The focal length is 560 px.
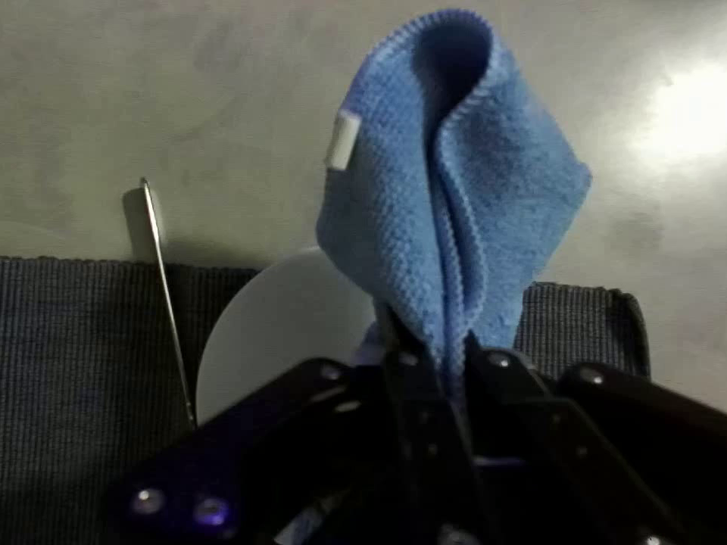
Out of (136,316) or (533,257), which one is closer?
(533,257)

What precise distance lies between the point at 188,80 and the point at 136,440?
171 mm

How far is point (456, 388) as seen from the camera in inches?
5.42

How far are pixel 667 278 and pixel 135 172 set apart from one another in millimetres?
260

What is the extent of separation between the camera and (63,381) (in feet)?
0.81

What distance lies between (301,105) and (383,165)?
0.14m

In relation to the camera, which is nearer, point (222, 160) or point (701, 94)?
point (222, 160)

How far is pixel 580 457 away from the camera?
90 millimetres

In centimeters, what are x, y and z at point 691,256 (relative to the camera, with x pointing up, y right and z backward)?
(0.8, 15.8, -28.1)

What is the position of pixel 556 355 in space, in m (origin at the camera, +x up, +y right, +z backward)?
(-0.039, 0.090, -0.266)

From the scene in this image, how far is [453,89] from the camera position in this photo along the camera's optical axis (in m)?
0.15

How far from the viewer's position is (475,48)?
15.0cm

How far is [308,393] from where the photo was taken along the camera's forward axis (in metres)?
0.11

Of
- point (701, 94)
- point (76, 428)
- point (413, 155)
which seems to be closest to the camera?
point (413, 155)

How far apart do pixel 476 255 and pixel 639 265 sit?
6.69 inches

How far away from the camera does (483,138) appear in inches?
5.72

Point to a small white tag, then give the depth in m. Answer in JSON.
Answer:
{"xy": [342, 140], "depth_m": 0.141}

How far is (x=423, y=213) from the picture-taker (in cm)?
13.9
